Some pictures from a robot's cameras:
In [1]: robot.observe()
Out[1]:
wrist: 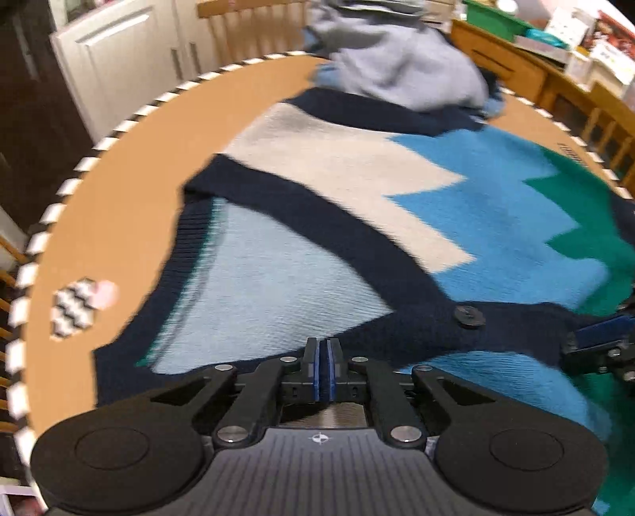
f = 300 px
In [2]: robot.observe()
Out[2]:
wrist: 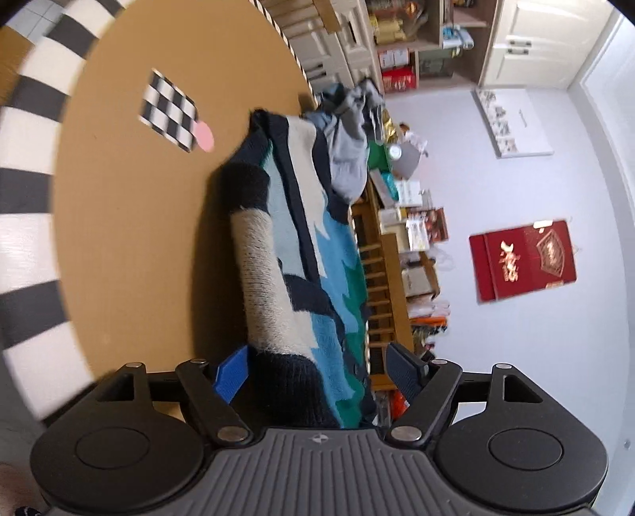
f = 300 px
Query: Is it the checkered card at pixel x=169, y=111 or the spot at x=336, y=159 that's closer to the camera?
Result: checkered card at pixel x=169, y=111
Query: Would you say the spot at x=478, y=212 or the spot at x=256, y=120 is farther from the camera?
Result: spot at x=478, y=212
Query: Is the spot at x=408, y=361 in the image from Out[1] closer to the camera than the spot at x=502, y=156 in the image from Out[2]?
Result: yep
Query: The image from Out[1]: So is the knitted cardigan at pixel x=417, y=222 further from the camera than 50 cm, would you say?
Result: nope
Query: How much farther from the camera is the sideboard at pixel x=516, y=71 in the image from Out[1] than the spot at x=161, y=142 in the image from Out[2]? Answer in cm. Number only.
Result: 46.4
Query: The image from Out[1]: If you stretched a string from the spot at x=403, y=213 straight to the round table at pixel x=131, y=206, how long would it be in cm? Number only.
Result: 23.3
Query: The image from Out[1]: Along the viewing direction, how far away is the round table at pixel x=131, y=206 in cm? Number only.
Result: 22.3
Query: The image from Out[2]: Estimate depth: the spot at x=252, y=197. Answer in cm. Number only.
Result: 16.9
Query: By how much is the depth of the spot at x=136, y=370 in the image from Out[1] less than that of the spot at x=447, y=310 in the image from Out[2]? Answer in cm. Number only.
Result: 125.4
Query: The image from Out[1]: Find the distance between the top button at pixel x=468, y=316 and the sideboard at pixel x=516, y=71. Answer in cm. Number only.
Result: 95.3
